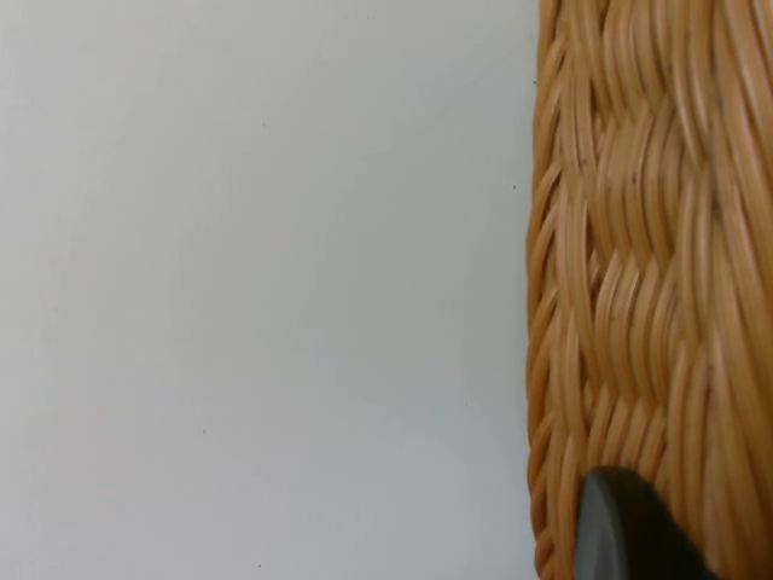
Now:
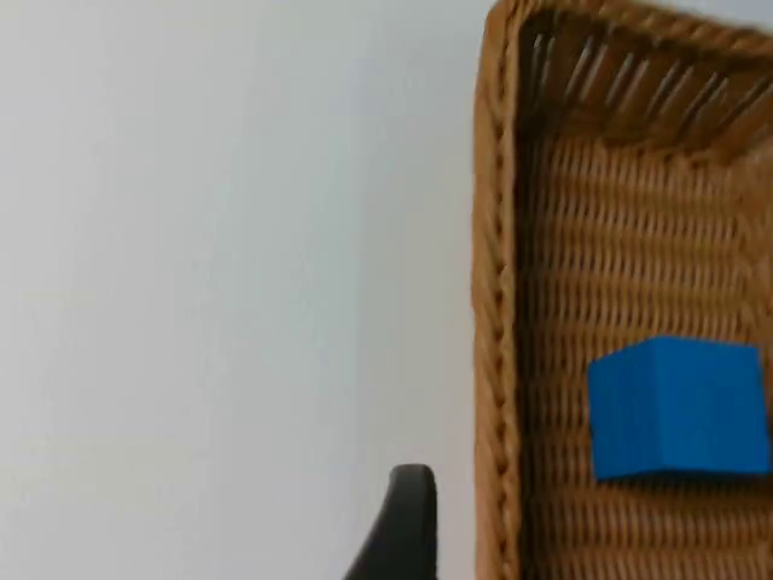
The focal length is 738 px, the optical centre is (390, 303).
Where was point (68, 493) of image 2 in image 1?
[6, 106]
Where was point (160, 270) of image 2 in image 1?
out of view
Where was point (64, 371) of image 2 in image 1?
out of view
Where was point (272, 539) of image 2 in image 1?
[253, 190]
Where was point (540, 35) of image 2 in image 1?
out of view
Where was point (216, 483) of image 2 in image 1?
[187, 118]
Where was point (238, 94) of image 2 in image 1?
out of view
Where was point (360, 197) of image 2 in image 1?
out of view
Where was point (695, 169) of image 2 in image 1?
out of view
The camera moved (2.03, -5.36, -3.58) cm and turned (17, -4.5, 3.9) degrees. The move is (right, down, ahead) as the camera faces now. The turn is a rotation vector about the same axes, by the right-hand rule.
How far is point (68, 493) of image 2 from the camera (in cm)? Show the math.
In image 1: (6, 106)
Lens distortion: small
Corrected for the turn = (6, 106) rotated by (-17, 4.5, -3.9) degrees = (82, 355)
Parallax in y = 355 - 493 = -138 px
Pixels from centre = 355 - 303 = 52 px
Depth = (focal length * move down - pixels from centre * move ahead) / parallax = (738 * (-5.36) - 52 * (-3.58)) / (-138) = (-3955.68 - (-186.16)) / (-138) = -3769.52 / (-138) = 27.3 cm
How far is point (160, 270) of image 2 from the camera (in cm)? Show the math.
In image 1: out of view, so can't triangulate
Depth ≈ 30.8 cm
